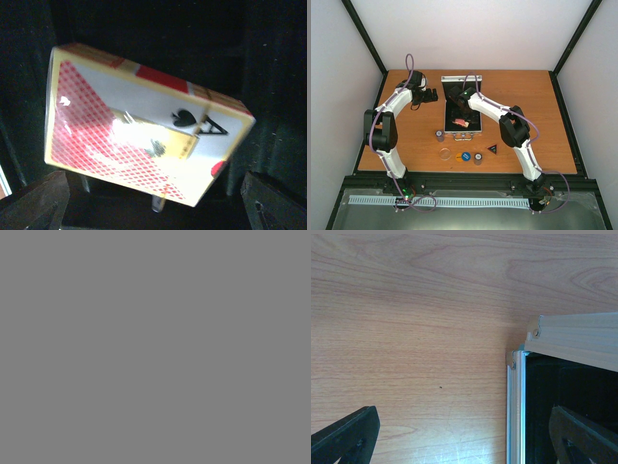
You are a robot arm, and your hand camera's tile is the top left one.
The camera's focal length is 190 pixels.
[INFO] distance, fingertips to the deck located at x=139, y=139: 2.3 cm
